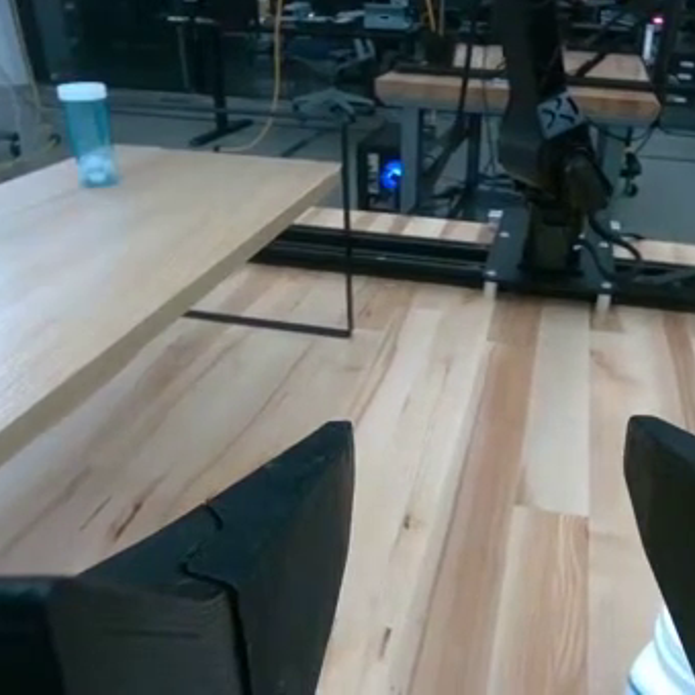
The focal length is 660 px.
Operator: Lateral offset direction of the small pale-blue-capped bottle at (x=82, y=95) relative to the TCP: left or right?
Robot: left
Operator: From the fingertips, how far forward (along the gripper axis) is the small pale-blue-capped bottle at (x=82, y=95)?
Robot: 331 millimetres
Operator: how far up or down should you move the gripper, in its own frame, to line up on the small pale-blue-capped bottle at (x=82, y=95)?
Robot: 56 millimetres up
